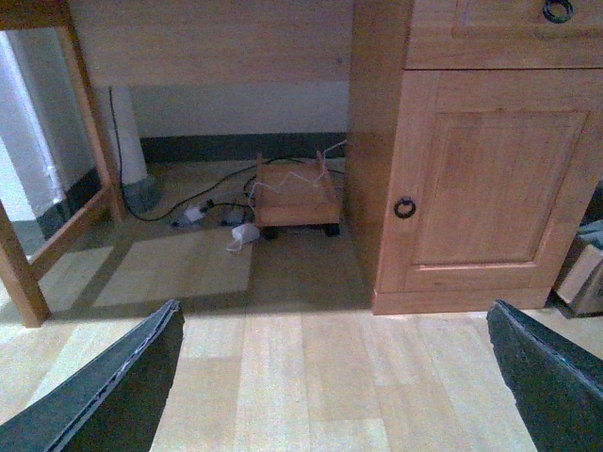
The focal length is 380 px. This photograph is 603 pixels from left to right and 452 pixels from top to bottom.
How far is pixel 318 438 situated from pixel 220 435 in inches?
6.45

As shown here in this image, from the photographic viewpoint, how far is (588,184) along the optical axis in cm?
71.7

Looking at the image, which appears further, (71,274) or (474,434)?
(71,274)

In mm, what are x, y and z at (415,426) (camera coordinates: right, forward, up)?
(193, 629, -330)

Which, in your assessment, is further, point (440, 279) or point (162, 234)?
point (162, 234)

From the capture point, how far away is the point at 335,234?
46.55 inches

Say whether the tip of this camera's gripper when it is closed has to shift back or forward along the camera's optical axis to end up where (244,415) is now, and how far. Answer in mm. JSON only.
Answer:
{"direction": "forward", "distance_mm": 550}

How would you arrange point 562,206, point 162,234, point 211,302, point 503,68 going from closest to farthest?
point 503,68, point 562,206, point 211,302, point 162,234

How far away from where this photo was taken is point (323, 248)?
111.5cm

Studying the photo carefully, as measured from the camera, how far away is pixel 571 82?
625 mm

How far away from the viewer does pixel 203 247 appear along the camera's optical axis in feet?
3.748

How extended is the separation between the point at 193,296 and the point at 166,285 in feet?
0.316

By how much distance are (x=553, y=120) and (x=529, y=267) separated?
30.9 cm

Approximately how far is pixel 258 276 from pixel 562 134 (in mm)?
740

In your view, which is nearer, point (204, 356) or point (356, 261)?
point (204, 356)

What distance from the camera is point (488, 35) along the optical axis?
0.585 m

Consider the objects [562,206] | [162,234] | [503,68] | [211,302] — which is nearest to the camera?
[503,68]

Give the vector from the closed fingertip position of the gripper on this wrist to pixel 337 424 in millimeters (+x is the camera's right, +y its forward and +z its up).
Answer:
(53, 534, -307)

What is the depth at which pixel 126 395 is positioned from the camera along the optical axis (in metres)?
0.074

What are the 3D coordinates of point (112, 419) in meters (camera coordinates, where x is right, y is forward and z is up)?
(-0.036, 0.070, -0.036)

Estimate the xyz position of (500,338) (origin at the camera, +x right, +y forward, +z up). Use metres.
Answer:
(0.050, 0.094, -0.027)

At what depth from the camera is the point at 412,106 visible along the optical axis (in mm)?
642

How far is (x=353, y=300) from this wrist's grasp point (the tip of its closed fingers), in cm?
83.5

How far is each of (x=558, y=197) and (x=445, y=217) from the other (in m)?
0.214

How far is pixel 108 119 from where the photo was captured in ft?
3.882

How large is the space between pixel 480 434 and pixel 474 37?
0.644 meters

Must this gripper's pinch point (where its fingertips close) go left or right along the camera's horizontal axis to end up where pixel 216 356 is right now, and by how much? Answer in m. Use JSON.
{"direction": "left", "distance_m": 0.183}
